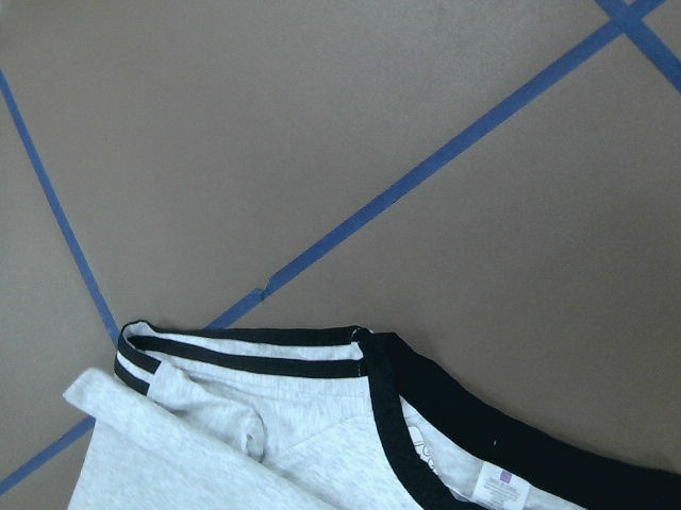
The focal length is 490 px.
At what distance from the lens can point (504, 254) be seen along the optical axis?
27.6 centimetres

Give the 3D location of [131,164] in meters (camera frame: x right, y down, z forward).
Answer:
(-0.165, -0.070, 0.387)

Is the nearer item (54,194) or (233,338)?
(233,338)

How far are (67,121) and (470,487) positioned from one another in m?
0.42

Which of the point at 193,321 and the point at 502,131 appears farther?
the point at 193,321

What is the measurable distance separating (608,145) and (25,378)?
465 mm

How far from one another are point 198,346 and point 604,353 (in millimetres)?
252

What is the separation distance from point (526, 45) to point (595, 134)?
0.07m

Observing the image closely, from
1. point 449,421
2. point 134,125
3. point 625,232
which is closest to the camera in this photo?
point 625,232

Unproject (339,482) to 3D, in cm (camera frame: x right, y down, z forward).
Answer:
(-0.1, 13.7, 29.4)

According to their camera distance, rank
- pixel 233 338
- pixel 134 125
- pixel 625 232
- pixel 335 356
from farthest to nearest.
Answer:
pixel 134 125
pixel 233 338
pixel 335 356
pixel 625 232

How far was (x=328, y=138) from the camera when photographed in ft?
1.06

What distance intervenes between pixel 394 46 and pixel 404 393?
0.705 ft

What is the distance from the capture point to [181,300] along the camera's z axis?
358mm

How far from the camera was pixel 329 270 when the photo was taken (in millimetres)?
315

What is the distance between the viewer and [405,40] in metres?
0.31

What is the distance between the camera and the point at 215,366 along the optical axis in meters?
0.34

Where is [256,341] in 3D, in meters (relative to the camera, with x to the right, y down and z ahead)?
(-0.057, 0.059, 0.329)

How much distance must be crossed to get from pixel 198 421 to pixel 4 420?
0.21 m

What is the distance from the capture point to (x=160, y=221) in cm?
37.1

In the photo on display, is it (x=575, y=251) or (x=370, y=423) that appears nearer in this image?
(x=575, y=251)

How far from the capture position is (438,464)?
27.5 centimetres

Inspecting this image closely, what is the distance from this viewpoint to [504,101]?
282 millimetres
